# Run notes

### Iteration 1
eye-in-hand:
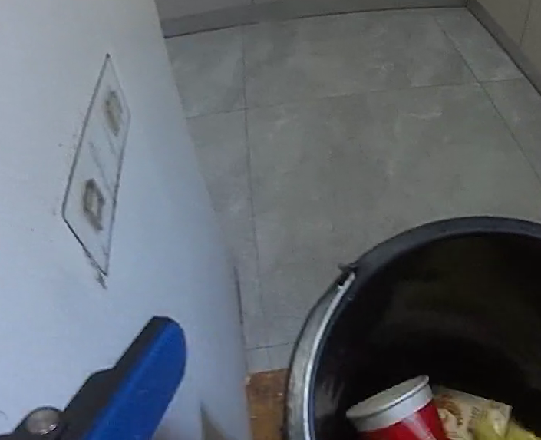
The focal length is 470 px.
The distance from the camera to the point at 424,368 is 0.41 metres.
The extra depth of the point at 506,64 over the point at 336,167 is 0.20 metres.
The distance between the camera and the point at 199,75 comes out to 1.54 metres.

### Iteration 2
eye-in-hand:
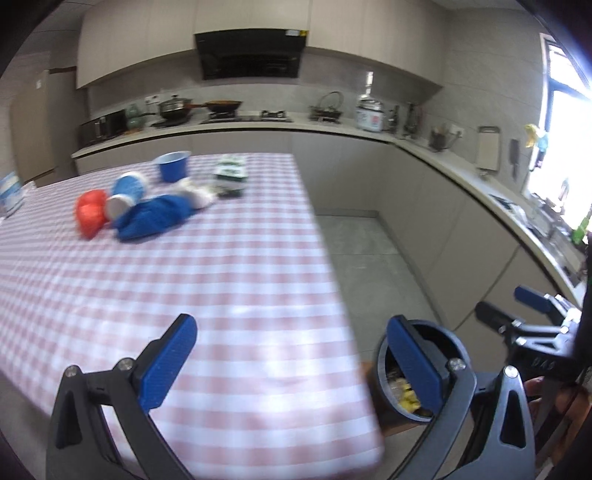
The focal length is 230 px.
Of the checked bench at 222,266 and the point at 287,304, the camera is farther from the checked bench at 222,266.
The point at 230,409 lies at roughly 0.13 metres from the camera.
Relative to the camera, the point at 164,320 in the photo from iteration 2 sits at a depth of 0.18 metres.
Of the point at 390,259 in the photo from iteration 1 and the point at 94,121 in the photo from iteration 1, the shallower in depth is the point at 390,259 in the photo from iteration 1.
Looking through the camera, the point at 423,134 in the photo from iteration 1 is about 1.25 metres away.
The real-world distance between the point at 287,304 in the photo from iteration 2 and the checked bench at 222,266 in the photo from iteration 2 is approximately 0.09 metres.
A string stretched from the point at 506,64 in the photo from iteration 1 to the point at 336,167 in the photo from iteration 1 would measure 0.77 metres.
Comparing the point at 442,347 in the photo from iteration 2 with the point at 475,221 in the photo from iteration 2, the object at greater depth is the point at 475,221 in the photo from iteration 2.
